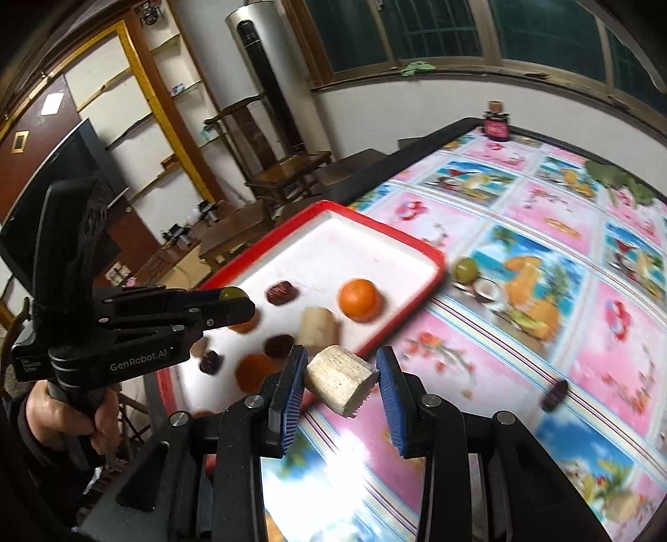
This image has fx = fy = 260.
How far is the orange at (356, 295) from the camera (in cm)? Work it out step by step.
True size ≈ 3.9 cm
Edges: (347, 282), (372, 319)
Size in pixels = sqrt((372 - 347)^2 + (319 - 282)^2) = 45 px
Depth = focal length * true size / size in pixels = 260 * 3.9 / 45 = 22.5 cm
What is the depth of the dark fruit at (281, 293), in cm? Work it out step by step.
True size ≈ 3.3 cm
Edges: (267, 300), (294, 287)
Size in pixels = sqrt((294 - 267)^2 + (300 - 287)^2) = 30 px
Depth = focal length * true size / size in pixels = 260 * 3.3 / 30 = 28.6 cm
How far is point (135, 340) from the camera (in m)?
0.092
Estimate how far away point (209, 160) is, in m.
1.594
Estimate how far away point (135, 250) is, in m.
1.524
